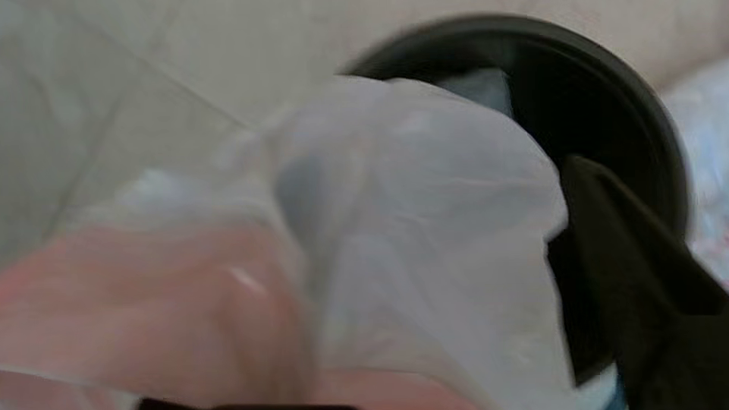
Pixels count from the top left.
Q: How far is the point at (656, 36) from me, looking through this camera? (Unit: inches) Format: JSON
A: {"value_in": 19.2}
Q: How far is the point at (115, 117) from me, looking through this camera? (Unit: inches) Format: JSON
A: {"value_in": 21.6}
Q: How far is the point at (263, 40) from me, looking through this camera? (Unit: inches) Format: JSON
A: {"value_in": 20.4}
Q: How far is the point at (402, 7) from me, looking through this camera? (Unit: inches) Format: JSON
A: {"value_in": 19.6}
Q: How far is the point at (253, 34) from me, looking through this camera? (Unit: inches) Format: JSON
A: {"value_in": 20.4}
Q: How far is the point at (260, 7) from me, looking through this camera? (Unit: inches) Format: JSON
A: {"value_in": 20.1}
